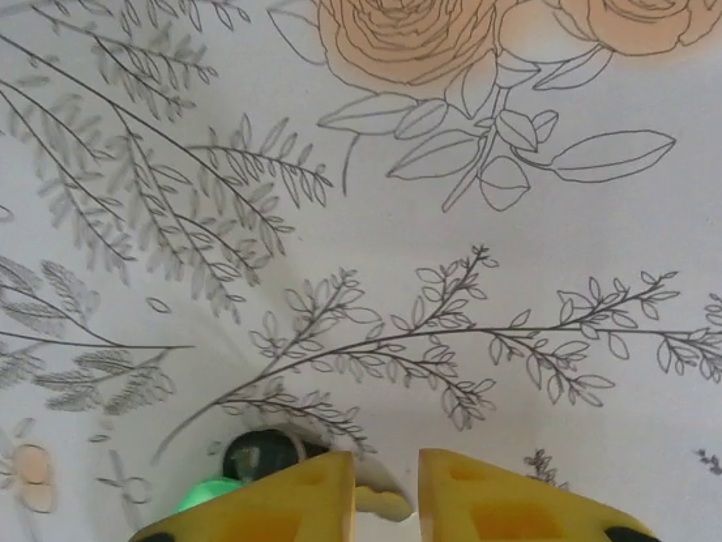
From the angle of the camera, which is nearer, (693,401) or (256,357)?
(693,401)

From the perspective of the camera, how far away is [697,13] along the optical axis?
8.4 centimetres

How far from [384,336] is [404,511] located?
36 millimetres

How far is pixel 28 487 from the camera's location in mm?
127

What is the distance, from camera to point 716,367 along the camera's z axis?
8.6cm

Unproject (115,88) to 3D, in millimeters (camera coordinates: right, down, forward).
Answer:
(-53, -40, 113)

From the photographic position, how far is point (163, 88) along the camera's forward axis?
0.110 metres

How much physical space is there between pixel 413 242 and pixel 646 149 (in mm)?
44

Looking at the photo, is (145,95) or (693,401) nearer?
(693,401)

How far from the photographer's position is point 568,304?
0.092m

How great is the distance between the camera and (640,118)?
87 millimetres

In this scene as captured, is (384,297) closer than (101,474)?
Yes

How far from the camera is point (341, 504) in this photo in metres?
0.072

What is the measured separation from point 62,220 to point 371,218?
7.3cm

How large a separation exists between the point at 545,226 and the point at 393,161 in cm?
3.1

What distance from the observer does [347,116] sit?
10.0 centimetres

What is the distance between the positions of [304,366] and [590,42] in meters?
0.081

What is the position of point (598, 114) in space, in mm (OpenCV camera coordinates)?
(42, -28, 89)

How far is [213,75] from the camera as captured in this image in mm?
107

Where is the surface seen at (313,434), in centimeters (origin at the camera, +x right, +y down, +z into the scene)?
(-1.0, 3.4, 10.6)
